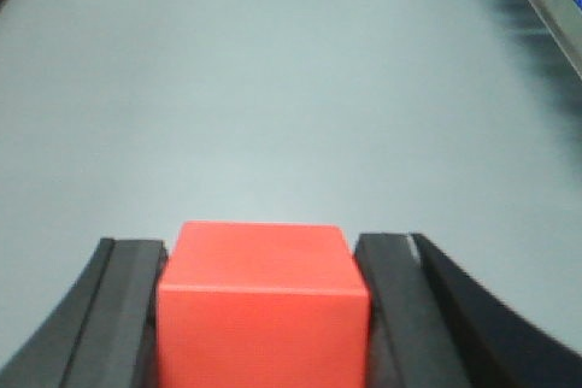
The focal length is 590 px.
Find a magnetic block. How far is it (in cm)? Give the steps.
Pixel: (263, 303)
Edges: (158, 322), (368, 322)
Apparent size = 368 − 158 = 210 px
True size ≈ 3.5 cm
Depth = focal length × true size ÷ apparent size = 590 × 3.5 ÷ 210 = 9.8 cm
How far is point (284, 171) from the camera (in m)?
1.508
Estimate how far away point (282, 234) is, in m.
0.123
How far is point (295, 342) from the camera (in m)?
0.100
